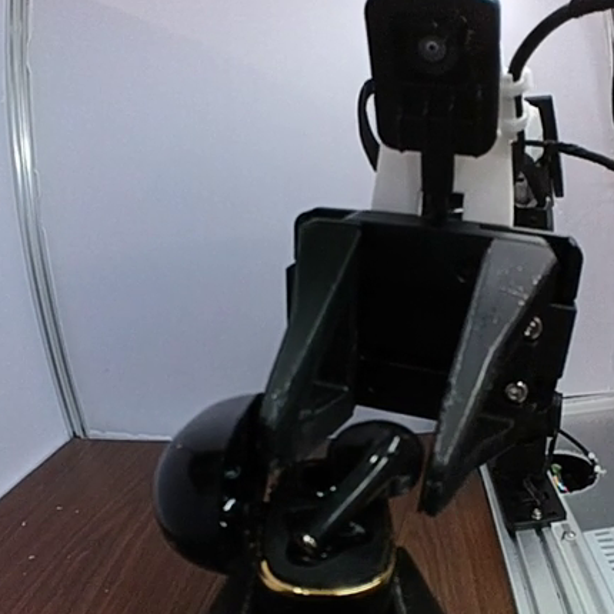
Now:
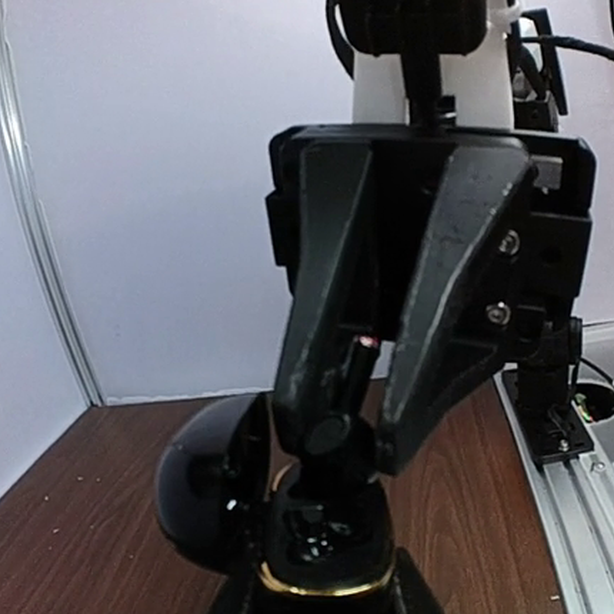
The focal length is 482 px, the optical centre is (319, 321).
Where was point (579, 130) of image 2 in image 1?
[572, 211]
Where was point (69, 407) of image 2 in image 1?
[51, 436]
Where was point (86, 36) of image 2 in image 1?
[106, 71]
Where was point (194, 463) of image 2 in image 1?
on the gripper
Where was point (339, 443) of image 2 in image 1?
moved
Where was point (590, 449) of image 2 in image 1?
[562, 518]
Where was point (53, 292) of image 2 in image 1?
[47, 320]
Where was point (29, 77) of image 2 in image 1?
[46, 104]
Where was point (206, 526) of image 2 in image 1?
on the gripper
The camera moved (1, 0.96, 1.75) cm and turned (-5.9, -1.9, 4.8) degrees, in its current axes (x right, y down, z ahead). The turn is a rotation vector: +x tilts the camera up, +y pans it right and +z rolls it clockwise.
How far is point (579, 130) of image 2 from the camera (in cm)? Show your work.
Same point in image 1: (572, 211)
Lens distortion: too large to triangulate
Depth ≈ 59.4 cm
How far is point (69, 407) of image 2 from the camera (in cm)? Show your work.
Same point in image 1: (51, 436)
Lens distortion: too large to triangulate
Depth ≈ 81.5 cm
